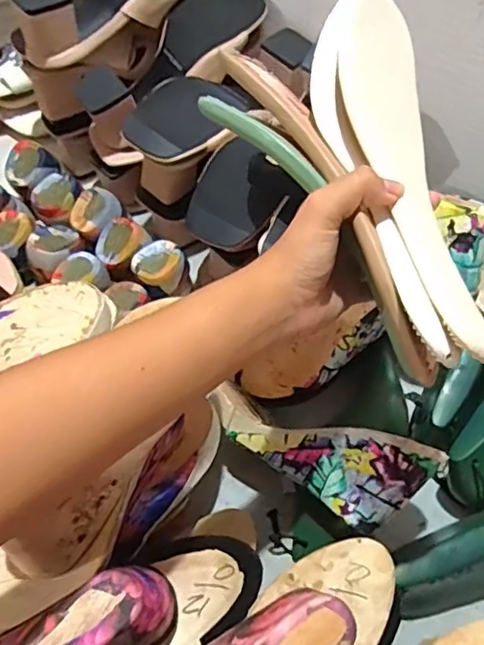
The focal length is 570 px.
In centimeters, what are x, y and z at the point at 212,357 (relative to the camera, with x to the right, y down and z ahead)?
(-1.5, 1.9, 29.9)

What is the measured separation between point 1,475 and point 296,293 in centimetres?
17.0

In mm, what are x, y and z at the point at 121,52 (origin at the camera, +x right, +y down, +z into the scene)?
(-132, -299, 685)

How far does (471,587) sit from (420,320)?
0.300 meters

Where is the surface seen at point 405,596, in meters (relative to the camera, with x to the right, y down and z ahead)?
(0.137, 0.231, 0.445)

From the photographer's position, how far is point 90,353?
0.275 metres

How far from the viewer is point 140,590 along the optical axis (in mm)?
324

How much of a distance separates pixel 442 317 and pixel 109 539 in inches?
11.20

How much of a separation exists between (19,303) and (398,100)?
0.294 m

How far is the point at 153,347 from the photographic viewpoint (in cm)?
28.3

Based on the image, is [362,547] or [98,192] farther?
[98,192]

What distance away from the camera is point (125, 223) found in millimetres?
659

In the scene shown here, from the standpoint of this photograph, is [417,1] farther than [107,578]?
Yes

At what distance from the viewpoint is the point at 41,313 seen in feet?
1.373

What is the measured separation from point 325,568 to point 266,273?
23.3 centimetres

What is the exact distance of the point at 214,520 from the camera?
52.1 centimetres

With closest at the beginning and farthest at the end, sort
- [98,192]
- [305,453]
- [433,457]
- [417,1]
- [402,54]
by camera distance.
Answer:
[402,54], [433,457], [305,453], [417,1], [98,192]

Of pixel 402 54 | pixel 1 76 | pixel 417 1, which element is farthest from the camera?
pixel 1 76

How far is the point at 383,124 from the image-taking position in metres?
0.343

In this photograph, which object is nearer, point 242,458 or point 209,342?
point 209,342

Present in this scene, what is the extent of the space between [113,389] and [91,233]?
1.453 feet

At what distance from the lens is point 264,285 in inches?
12.18

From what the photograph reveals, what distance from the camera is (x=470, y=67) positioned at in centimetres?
54.9
